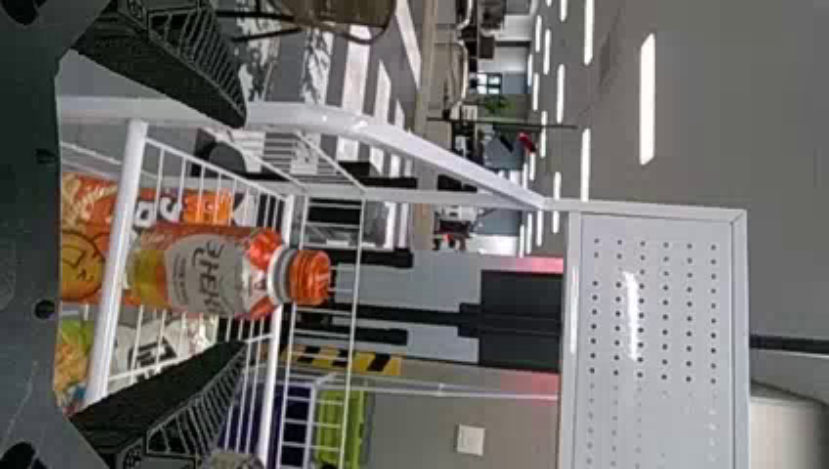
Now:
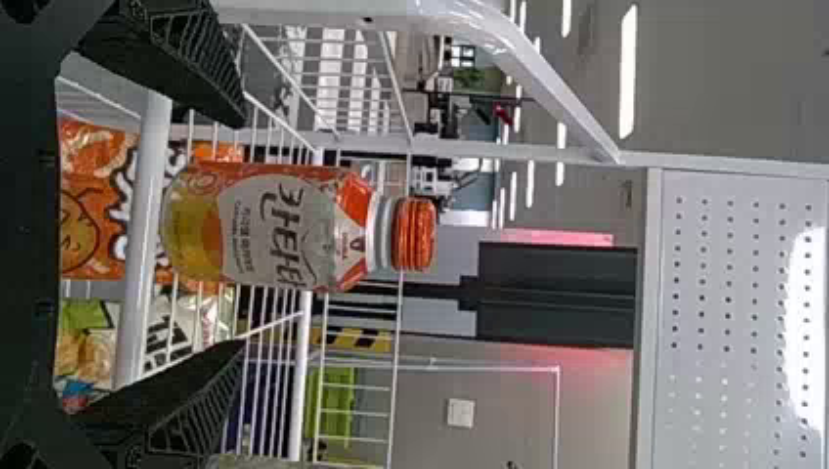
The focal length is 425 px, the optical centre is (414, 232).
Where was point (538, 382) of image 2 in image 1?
[547, 411]
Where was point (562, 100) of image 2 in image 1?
[450, 167]
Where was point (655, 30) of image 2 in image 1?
[673, 57]
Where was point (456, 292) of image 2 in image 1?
[457, 319]
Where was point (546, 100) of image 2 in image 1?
[438, 167]
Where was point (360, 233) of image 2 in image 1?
[262, 277]
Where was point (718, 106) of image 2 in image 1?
[736, 132]
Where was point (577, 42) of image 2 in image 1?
[599, 69]
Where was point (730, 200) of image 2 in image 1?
[642, 241]
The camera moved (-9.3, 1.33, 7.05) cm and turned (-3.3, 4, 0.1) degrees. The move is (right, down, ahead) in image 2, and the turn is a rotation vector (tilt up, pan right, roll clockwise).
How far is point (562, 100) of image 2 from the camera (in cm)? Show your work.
Same point in image 1: (450, 167)
Lens distortion: small
Corrected for the turn = (450, 167) rotated by (3.3, -4, -0.1) degrees = (420, 142)
Disparity in x = 420 − 562 = -142 px
Pixels from centre = 420 − 414 = 6 px
Depth = (focal length × move right − pixels from centre × move ahead) ÷ disparity = (425 × (-9.3) − 6 × 7.05) ÷ (-142) = (-3952.5 − 42.3) ÷ (-142) = -3994.8 ÷ (-142) = 28.1 cm
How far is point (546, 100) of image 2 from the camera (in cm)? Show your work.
Same point in image 1: (438, 167)
Lens distortion: small
Corrected for the turn = (438, 167) rotated by (3.3, -4, -0.1) degrees = (408, 142)
Disparity in x = 408 − 546 = -138 px
Pixels from centre = 408 − 414 = -6 px
Depth = (focal length × move right − pixels from centre × move ahead) ÷ disparity = (425 × (-9.3) − (-6) × 7.05) ÷ (-138) = (-3952.5 − (-42.3)) ÷ (-138) = -3910.2 ÷ (-138) = 28.3 cm
